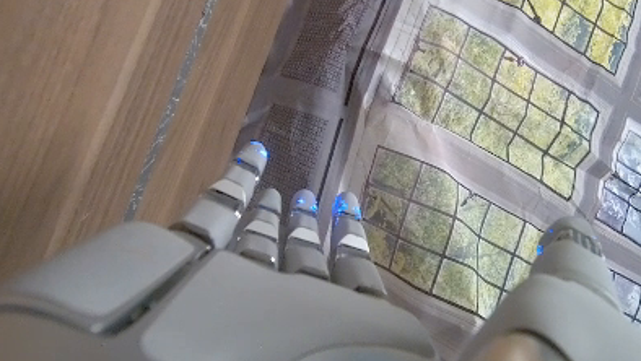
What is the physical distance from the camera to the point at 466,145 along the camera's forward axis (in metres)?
0.537

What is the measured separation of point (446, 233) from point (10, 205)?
0.462 m

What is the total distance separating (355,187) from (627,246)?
49.8 cm

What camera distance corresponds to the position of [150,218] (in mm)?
363

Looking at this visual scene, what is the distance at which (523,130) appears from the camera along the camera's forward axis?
559 mm

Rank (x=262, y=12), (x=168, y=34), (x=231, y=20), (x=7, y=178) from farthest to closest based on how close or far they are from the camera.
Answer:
(x=262, y=12), (x=231, y=20), (x=168, y=34), (x=7, y=178)

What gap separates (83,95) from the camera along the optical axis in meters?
0.216

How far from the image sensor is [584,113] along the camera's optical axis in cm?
58.0

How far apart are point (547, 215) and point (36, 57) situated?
64.1 cm

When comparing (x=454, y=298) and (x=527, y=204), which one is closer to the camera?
(x=454, y=298)

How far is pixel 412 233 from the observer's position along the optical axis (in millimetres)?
515

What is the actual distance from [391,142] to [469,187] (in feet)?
0.453

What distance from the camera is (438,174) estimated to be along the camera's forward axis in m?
0.515

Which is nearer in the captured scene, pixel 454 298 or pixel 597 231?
pixel 454 298

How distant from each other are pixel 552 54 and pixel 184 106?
57.1 cm

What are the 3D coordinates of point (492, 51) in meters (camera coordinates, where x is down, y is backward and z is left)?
(-0.188, -0.555, -0.272)

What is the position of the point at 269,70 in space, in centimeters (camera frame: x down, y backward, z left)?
(-16.1, -58.9, 7.9)

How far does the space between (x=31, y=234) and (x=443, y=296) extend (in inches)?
18.11

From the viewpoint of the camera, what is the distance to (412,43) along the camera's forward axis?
54.5cm

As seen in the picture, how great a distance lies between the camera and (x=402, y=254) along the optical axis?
1.717 feet

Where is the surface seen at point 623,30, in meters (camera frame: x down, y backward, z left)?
(-0.243, -0.598, -0.532)

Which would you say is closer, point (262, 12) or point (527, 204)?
point (262, 12)

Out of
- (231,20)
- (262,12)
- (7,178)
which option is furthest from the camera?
(262,12)
